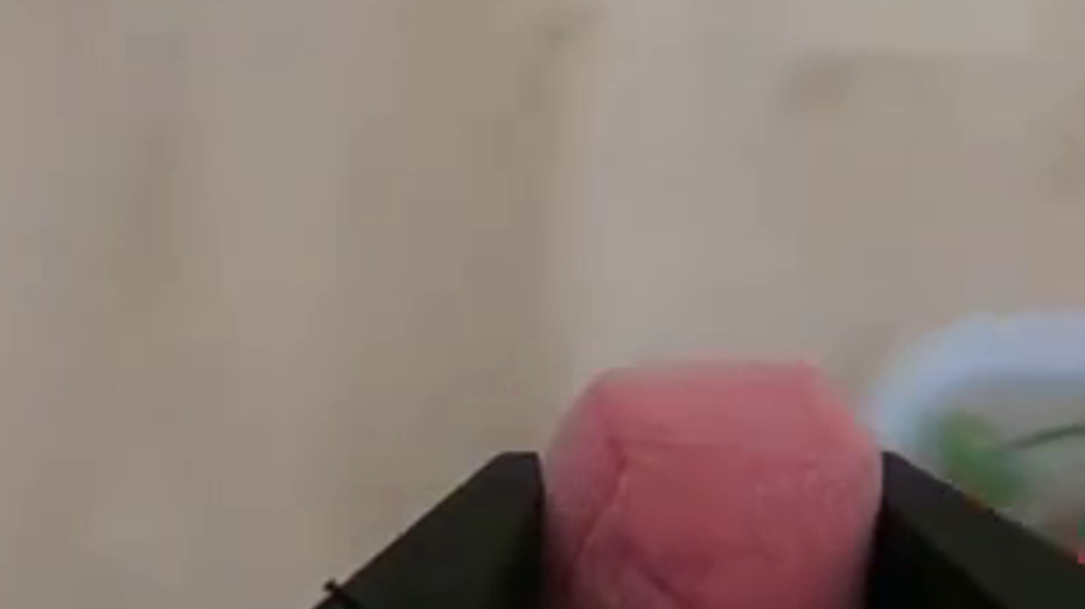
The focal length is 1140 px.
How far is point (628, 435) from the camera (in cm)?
9.3
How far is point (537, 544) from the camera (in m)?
0.091
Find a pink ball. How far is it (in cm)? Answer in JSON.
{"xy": [712, 540], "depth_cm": 8.9}
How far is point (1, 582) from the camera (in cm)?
22.1
